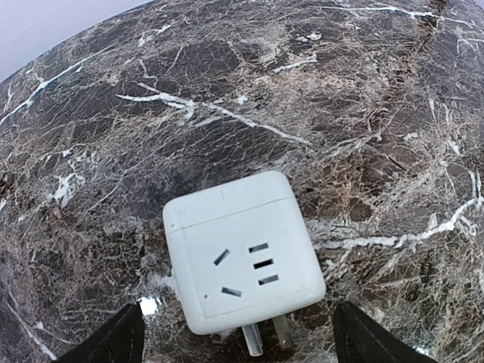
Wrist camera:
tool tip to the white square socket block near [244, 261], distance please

Approx. 25 mm

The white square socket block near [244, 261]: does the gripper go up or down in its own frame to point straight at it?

Up

